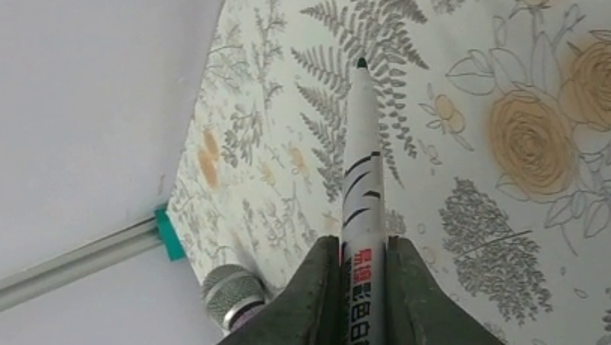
1. please estimate depth for pixel <128, 71>
around 0.475 m
2. please estimate depth for pixel <48, 107>
around 0.466 m
3. When you look at this picture and think about how far things are from the camera, which would you say is nearer, pixel <577, 293> or pixel <209, 77>?
pixel <577, 293>
4. is pixel <134, 101> closer than 0.2 m to the camera
Reply YES or NO.
NO
5. I want the depth gap: how far behind pixel <604, 191> is pixel <415, 162>?
around 0.089 m
6. distance pixel <48, 107> and pixel <604, 191>
around 0.385 m
